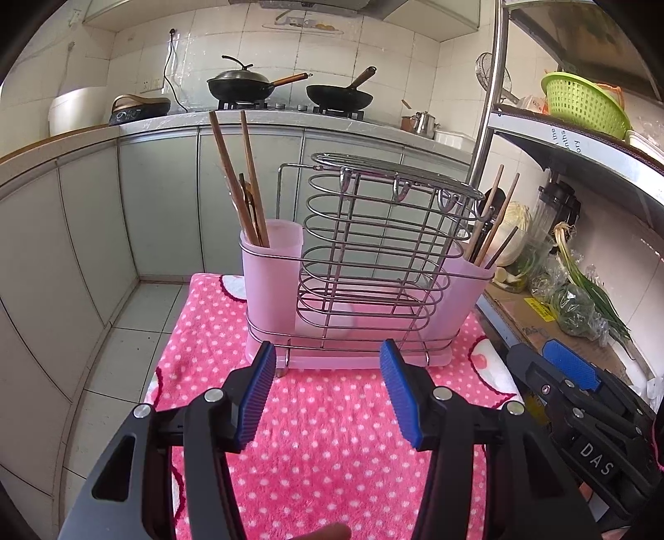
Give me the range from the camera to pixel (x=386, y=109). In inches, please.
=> 48.8 in.
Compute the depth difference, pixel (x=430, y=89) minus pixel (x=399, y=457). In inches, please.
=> 37.3 in.
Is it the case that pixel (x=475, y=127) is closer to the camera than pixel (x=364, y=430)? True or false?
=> False.
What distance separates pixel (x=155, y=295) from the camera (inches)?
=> 39.4 in.
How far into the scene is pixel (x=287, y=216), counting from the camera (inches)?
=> 38.8 in.
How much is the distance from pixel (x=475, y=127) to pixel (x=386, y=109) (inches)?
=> 22.3 in.
